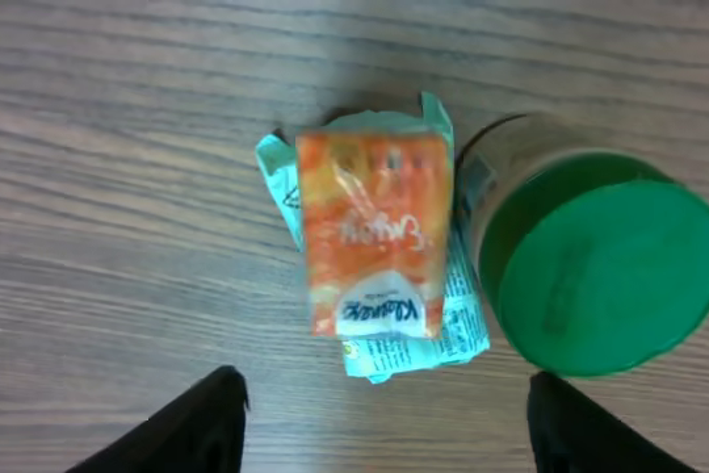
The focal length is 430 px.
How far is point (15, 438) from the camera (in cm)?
24.9
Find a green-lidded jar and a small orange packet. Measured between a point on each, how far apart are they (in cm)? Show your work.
Green-lidded jar: at (598, 245), depth ≈ 11.3 cm
Small orange packet: at (376, 178), depth ≈ 12.9 cm
Difference across the image ≈ 6.3 cm
Depth difference = 12.9 − 11.3 = 1.6 cm
Distance = √(difference across the image² + depth difference²) = √(6.3² + 1.6²) = 6.5 cm
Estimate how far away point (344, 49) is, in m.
0.164
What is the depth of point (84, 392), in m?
0.235
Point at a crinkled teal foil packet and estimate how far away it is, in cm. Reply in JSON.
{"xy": [381, 356], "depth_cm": 18.8}
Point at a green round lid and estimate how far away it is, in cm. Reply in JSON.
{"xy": [617, 270], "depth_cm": 11.7}
